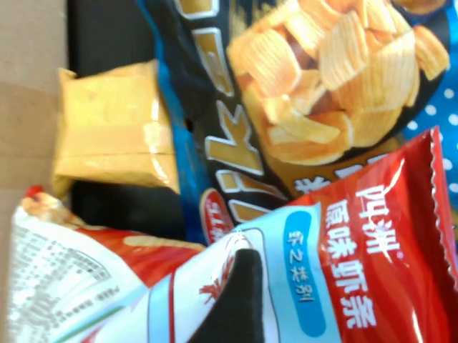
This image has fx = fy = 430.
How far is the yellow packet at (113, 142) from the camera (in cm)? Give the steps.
Actual span ≈ 6.5 cm
Edge pixels: (110, 70), (115, 182)
Span in pixels = √((115 − 110)² + (182 − 70)²) = 112 px
Depth = focal length × actual span / span in pixels = 430 × 6.5 / 112 = 25.0 cm
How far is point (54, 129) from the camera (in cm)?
28.0
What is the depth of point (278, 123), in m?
0.153
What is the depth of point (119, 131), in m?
0.246
